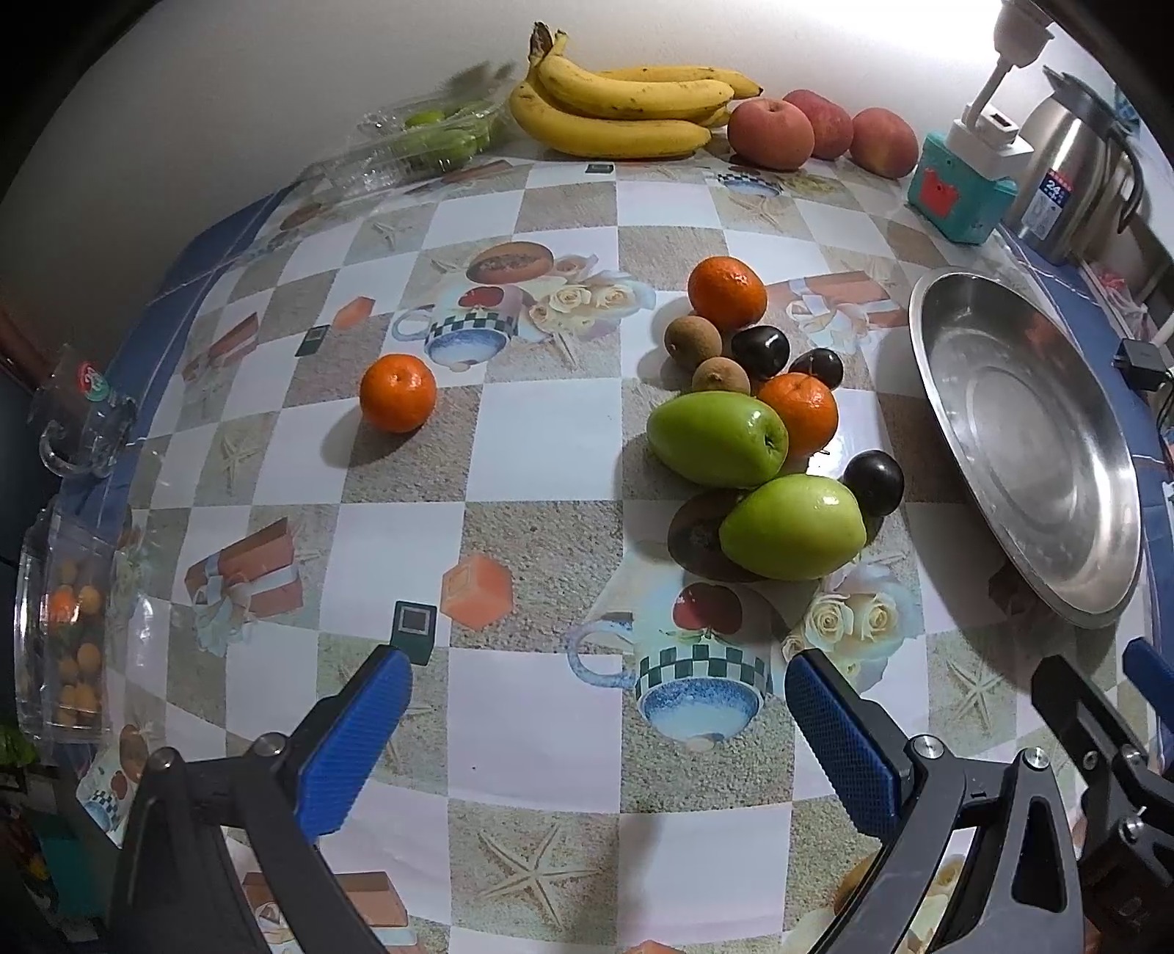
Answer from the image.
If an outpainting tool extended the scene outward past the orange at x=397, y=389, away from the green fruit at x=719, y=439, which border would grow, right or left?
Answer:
Left
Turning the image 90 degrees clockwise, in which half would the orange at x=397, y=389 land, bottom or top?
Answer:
Top
